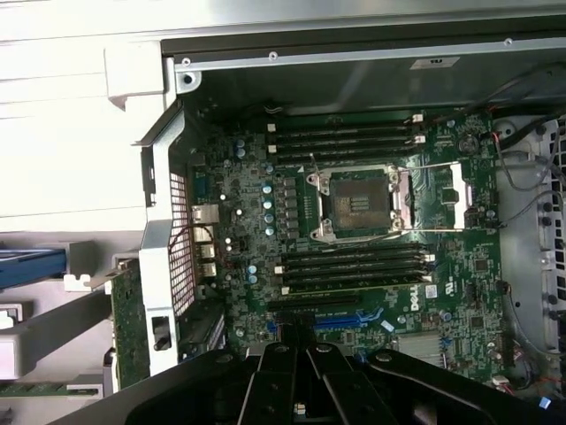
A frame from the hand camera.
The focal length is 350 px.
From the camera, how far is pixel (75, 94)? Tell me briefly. The distance from the camera to pixel (75, 94) is 36.5 centimeters.
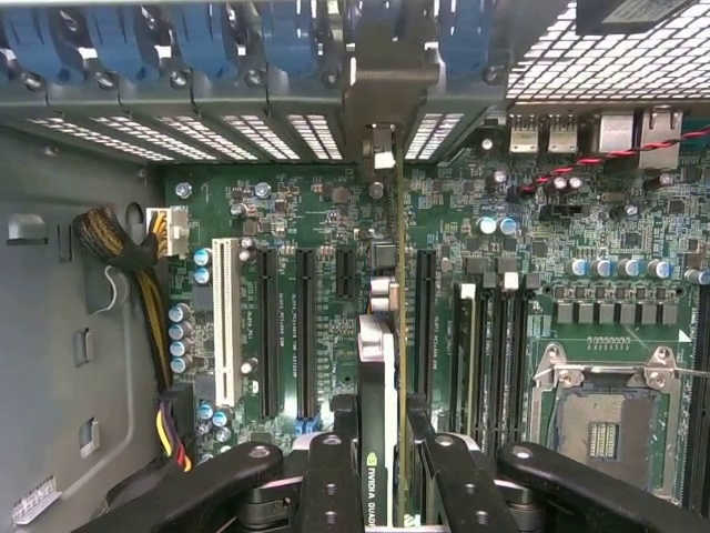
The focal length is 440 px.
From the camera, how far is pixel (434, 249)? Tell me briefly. The distance from the camera to pixel (434, 249) is 22.6 centimeters.
